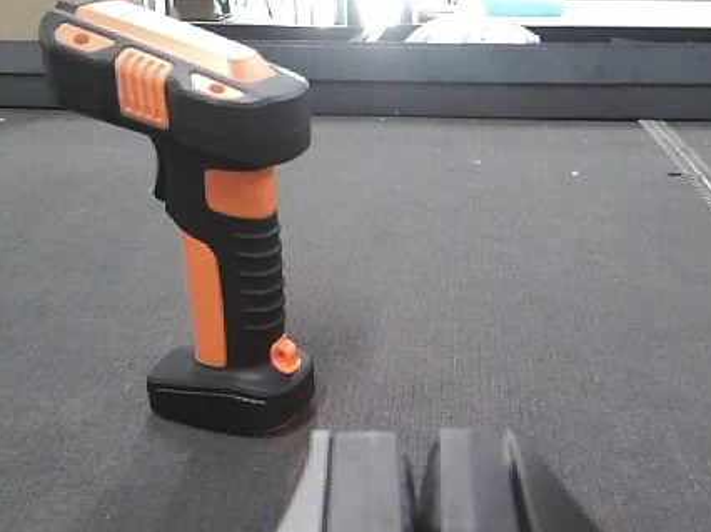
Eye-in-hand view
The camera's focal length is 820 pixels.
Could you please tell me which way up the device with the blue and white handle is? It's upright, but its handle is black and orange.
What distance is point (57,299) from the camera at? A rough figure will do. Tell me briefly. Estimated at 20 in.
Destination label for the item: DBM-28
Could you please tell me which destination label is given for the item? DBM-28
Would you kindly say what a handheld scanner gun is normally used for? Scanning barcodes.
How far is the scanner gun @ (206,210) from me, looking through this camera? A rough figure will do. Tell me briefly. Around 14 in.
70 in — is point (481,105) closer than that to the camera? Yep.
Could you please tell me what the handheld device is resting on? The handheld device is standing on a dark grey, fabric-like surface.
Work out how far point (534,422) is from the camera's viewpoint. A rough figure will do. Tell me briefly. 15 in or so.
